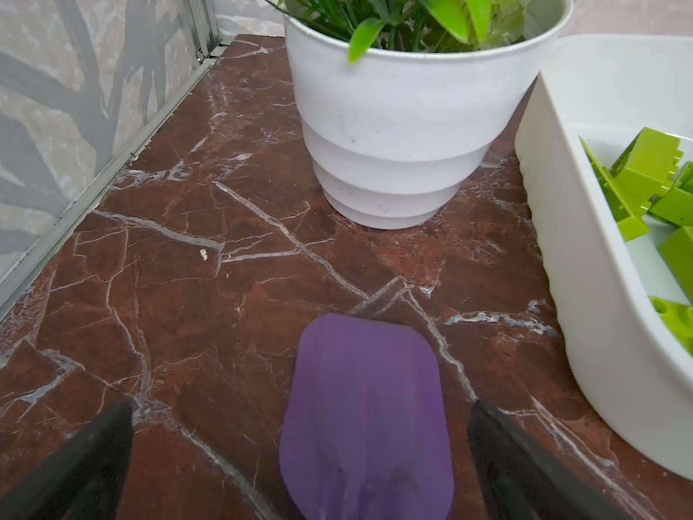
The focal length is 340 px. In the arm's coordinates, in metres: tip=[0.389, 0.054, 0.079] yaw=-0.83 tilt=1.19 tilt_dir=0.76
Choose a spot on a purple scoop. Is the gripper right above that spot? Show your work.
Purple scoop: pixel (366, 459)
Going straight down, the gripper lands at: (304, 458)
Gap right in the picture: about 0.024 m
Gap up in the picture: about -0.002 m
Picture right, in the arm's axes = (cos(yaw), sin(yaw)) = (cos(-0.83), sin(-0.83)) = (0.675, -0.738)
Picture up, in the arm's axes = (-sin(yaw), cos(yaw)) = (0.738, 0.675)
Move = gap right * picture right + gap up * picture up = 0.024 * (0.675, -0.738) + (-0.002) * (0.738, 0.675) = (0.015, -0.019) m
Target = tip + move = (0.389, 0.054) + (0.015, -0.019) = (0.404, 0.035) m
Length of the move = sqrt(0.015^2 + (-0.019)^2) = 0.024 m
Lined up (within 0.02 m)? 0.024 >= 0.02, so no
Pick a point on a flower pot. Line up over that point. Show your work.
Flower pot: pixel (403, 116)
Going straight down, the gripper lands at: (304, 458)
Gap right in the picture: about 0.047 m
Gap up in the picture: about 0.100 m
Picture right, in the arm's axes = (cos(yaw), sin(yaw)) = (cos(-0.83), sin(-0.83)) = (0.675, -0.738)
Picture up, in the arm's axes = (-sin(yaw), cos(yaw)) = (0.738, 0.675)
Move = gap right * picture right + gap up * picture up = 0.047 * (0.675, -0.738) + 0.100 * (0.738, 0.675) = (0.106, 0.033) m
Target = tip + move = (0.389, 0.054) + (0.106, 0.033) = (0.495, 0.087) m
Length of the move = sqrt(0.106^2 + 0.033^2) = 0.111 m
Already lined up (within 0.02 m)? 0.111 >= 0.02, so no
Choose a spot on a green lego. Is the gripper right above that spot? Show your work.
Green lego: pixel (644, 170)
Going straight down, the gripper lands at: (304, 458)
Gap right in the picture: about 0.200 m
Gap up in the picture: about 0.125 m
Picture right, in the arm's axes = (cos(yaw), sin(yaw)) = (cos(-0.83), sin(-0.83)) = (0.675, -0.738)
Picture up, in the arm's axes = (-sin(yaw), cos(yaw)) = (0.738, 0.675)
Move = gap right * picture right + gap up * picture up = 0.200 * (0.675, -0.738) + 0.125 * (0.738, 0.675) = (0.227, -0.063) m
Target = tip + move = (0.389, 0.054) + (0.227, -0.063) = (0.616, -0.009) m
Length of the move = sqrt(0.227^2 + (-0.063)^2) = 0.236 m
Lined up (within 0.02 m)? 0.236 >= 0.02, so no
